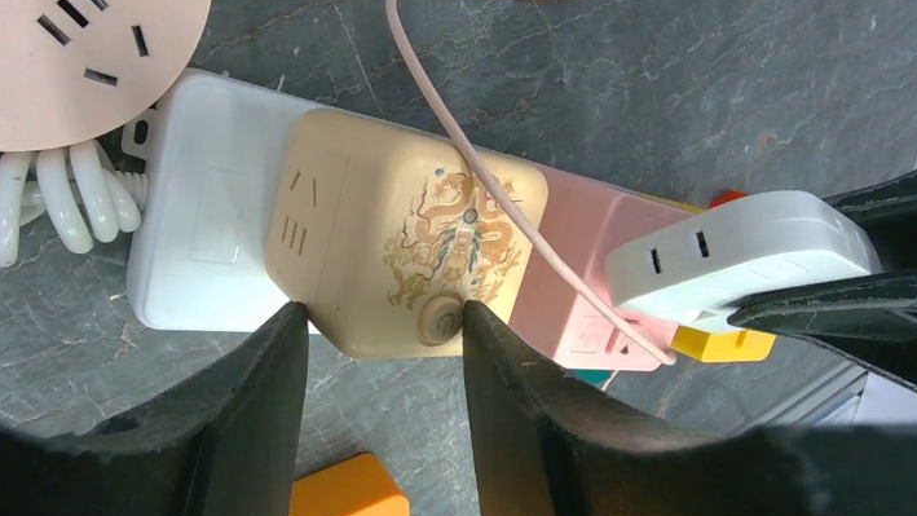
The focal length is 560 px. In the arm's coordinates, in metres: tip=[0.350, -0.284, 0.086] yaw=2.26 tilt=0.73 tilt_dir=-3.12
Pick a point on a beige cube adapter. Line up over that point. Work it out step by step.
Beige cube adapter: at (395, 242)
Going straight down, the gripper lands at: (383, 314)
Error right in the image ≈ -0.003 m
Error up in the image ≈ 0.025 m
Image right, in the arm's axes = (cos(yaw), sin(yaw)) = (cos(2.26), sin(2.26)) = (-0.636, 0.772)
Image up, in the arm's axes = (-sin(yaw), cos(yaw)) = (-0.772, -0.636)
Move = error right × image right + error up × image up = -0.003 × (-0.636, 0.772) + 0.025 × (-0.772, -0.636) = (-0.017, -0.018) m
Goal = tip + move = (0.350, -0.284) + (-0.017, -0.018) = (0.333, -0.302) m
Length of the move = √((-0.017)² + (-0.018)²) = 0.025 m
Lined up before moving (within 0.02 m)? 0.025 ≥ 0.02, so no
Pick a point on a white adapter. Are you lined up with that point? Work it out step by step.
White adapter: at (771, 242)
Going straight down, the gripper lands at: (383, 314)
Error right in the image ≈ 0.072 m
Error up in the image ≈ 0.025 m
Image right, in the arm's axes = (cos(yaw), sin(yaw)) = (cos(2.26), sin(2.26)) = (-0.636, 0.772)
Image up, in the arm's axes = (-sin(yaw), cos(yaw)) = (-0.772, -0.636)
Move = error right × image right + error up × image up = 0.072 × (-0.636, 0.772) + 0.025 × (-0.772, -0.636) = (-0.065, 0.040) m
Goal = tip + move = (0.350, -0.284) + (-0.065, 0.040) = (0.285, -0.244) m
Length of the move = √((-0.065)² + 0.040²) = 0.076 m
Lined up (within 0.02 m)? 0.076 ≥ 0.02, so no
